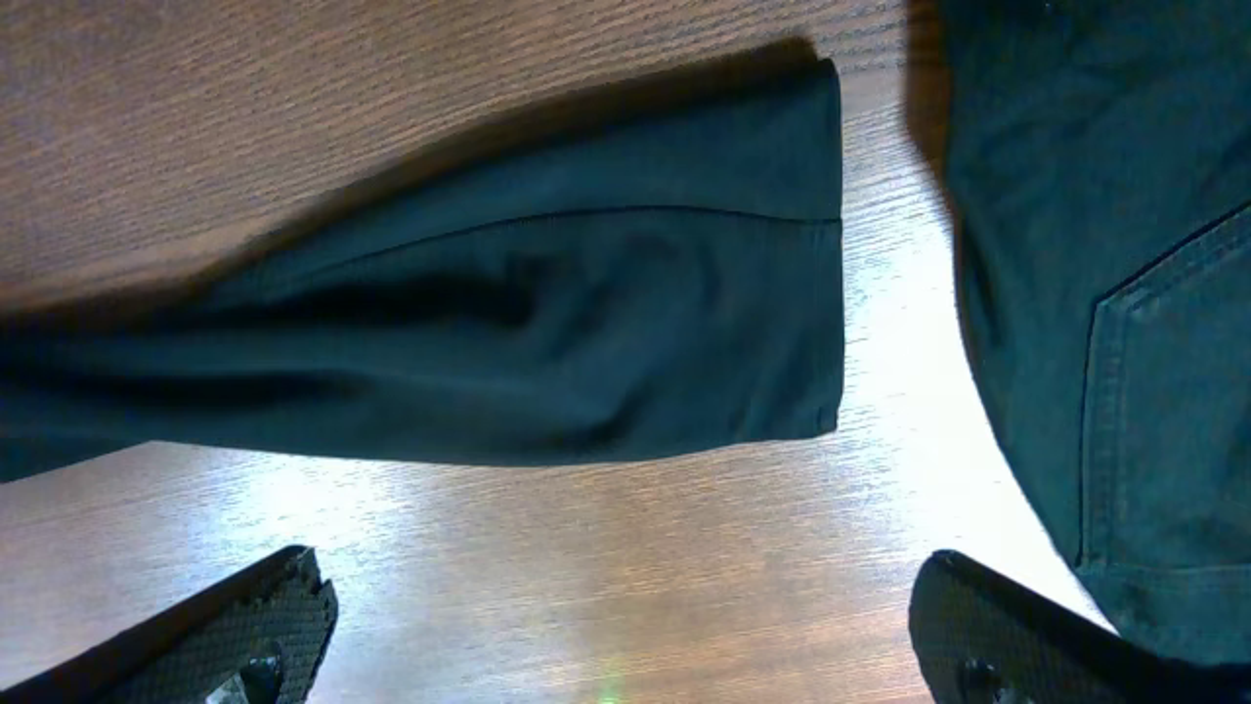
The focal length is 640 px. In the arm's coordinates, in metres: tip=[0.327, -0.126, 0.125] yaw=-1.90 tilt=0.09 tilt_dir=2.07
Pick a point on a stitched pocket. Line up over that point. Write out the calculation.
Stitched pocket: pixel (1173, 431)
Where the gripper would land: (646, 270)
Gap right in the image ≈ 0.178 m
Gap up in the image ≈ -0.047 m
Image right, in the arm's axes = (cos(yaw), sin(yaw)) = (cos(-1.90), sin(-1.90)) = (-0.323, -0.946)
Image up, in the arm's axes = (-sin(yaw), cos(yaw)) = (0.946, -0.323)
Move = gap right × image right + gap up × image up = 0.178 × (-0.323, -0.946) + (-0.047) × (0.946, -0.323) = (-0.102, -0.153) m
Target = tip + move = (0.327, -0.126) + (-0.102, -0.153) = (0.225, -0.279) m
Distance to move = √((-0.102)² + (-0.153)²) = 0.184 m
Lined up before the move (within 0.02 m)? 0.184 ≥ 0.02, so no
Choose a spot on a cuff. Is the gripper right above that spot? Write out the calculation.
Cuff: pixel (646, 335)
Where the gripper would land: (646, 270)
Gap right in the image ≈ 0.000 m
Gap up in the image ≈ -0.023 m
Image right, in the arm's axes = (cos(yaw), sin(yaw)) = (cos(-1.90), sin(-1.90)) = (-0.323, -0.946)
Image up, in the arm's axes = (-sin(yaw), cos(yaw)) = (0.946, -0.323)
Move = gap right × image right + gap up × image up = 0.000 × (-0.323, -0.946) + (-0.023) × (0.946, -0.323) = (-0.022, 0.007) m
Target = tip + move = (0.327, -0.126) + (-0.022, 0.007) = (0.305, -0.119) m
Distance to move = √((-0.022)² + 0.007²) = 0.023 m
Lined up (within 0.02 m)? 0.023 ≥ 0.02, so no
